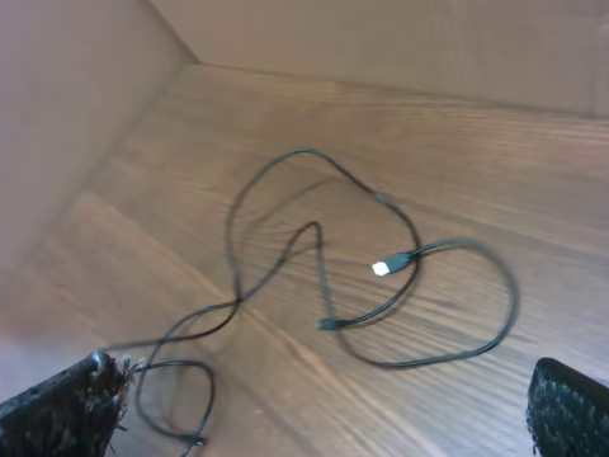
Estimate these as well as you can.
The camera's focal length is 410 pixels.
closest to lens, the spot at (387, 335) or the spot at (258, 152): the spot at (387, 335)
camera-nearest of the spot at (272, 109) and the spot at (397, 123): the spot at (397, 123)
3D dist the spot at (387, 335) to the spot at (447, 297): 7 centimetres
